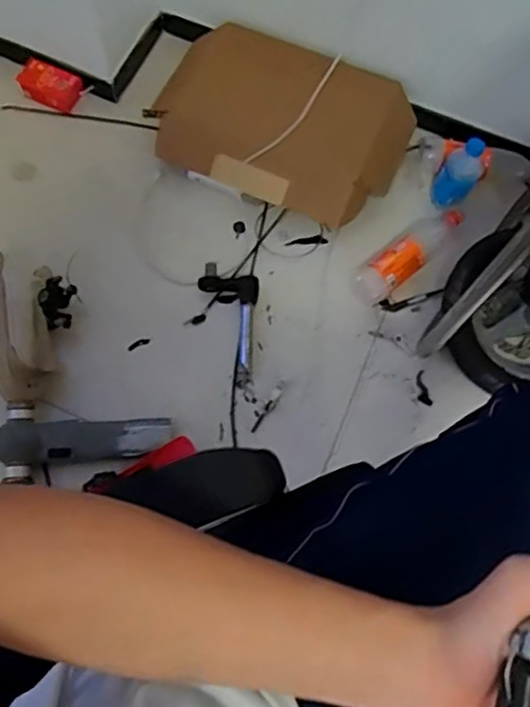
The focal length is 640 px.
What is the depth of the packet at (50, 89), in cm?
123.5
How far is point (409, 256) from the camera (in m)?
1.098
